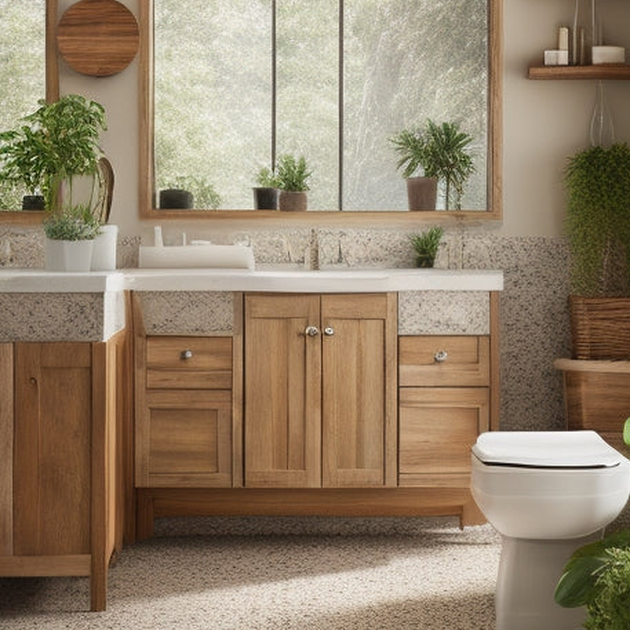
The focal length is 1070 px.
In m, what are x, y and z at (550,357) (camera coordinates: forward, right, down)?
(3.99, 0.87, 0.16)

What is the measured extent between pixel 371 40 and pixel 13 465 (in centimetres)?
206

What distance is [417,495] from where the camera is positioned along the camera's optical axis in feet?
12.3

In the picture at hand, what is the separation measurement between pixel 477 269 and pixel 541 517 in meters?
1.36

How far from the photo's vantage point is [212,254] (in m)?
3.80

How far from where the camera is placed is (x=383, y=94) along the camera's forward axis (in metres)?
4.10

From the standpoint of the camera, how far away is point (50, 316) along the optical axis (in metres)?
3.05

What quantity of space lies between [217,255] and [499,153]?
1.11 metres

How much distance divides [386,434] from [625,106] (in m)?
1.51

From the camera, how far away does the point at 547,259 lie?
3968 millimetres

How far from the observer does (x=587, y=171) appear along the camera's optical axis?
3794 mm

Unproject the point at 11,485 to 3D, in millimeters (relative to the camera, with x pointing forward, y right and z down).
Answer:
(3062, -856, 480)

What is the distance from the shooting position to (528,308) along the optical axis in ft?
13.1

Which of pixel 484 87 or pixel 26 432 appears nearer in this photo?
pixel 26 432

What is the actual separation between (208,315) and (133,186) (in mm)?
692

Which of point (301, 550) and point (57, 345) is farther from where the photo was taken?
point (301, 550)

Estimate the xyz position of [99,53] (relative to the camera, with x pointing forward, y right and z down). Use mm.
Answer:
(3854, -787, -957)

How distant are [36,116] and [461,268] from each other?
5.25 ft

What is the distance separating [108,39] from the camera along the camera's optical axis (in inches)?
152

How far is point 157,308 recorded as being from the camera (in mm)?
3570

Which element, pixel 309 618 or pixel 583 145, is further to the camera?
pixel 583 145
